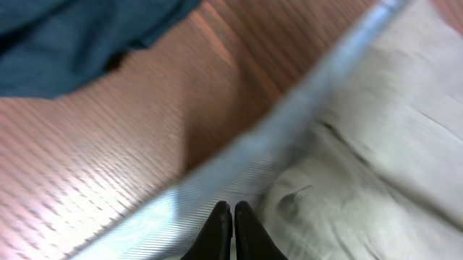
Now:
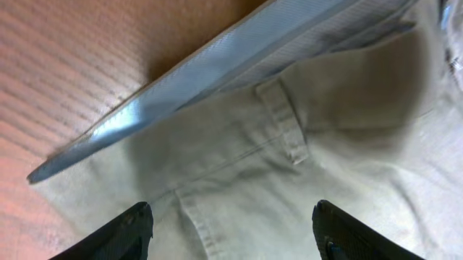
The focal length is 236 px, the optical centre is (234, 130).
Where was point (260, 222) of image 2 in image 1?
out of view
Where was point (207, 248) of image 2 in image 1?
out of view
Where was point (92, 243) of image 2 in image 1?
on the gripper
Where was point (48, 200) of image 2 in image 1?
out of view
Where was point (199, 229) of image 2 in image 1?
out of view
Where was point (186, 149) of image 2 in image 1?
out of view
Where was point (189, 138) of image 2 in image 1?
out of view
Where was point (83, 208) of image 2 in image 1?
out of view
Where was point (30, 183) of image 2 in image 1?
out of view
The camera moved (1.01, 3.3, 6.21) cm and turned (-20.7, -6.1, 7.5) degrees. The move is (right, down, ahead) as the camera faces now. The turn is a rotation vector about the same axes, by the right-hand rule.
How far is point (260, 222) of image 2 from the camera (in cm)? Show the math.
In image 1: out of view, so can't triangulate
Estimated depth ≈ 14.9 cm
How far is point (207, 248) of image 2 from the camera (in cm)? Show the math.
In image 1: out of view, so can't triangulate
Estimated depth ≈ 14.9 cm
